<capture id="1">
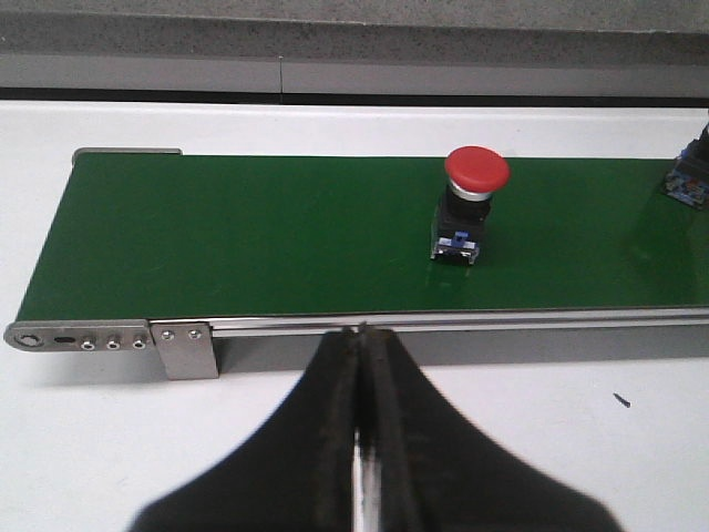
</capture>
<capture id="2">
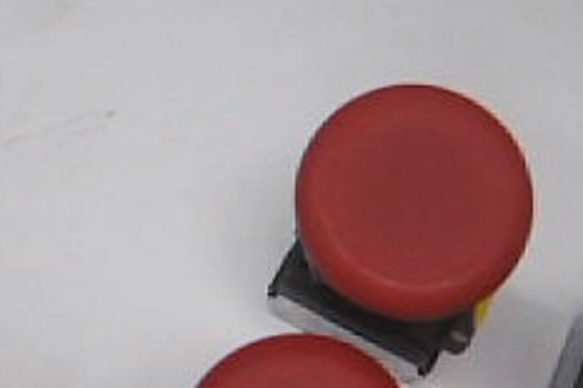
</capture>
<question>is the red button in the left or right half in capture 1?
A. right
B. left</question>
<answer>A. right</answer>
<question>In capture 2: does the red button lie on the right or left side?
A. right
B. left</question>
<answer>A. right</answer>
